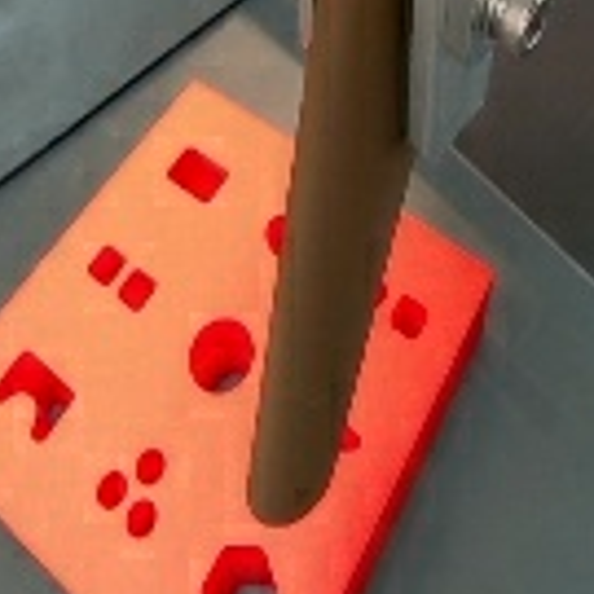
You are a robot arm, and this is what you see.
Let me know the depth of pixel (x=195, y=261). 41 cm
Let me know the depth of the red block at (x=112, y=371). 39 cm
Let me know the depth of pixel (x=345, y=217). 15 cm
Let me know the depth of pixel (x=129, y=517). 35 cm
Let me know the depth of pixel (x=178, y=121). 46 cm
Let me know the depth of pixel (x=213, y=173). 45 cm
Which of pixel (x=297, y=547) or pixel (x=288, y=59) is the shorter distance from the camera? Pixel (x=297, y=547)
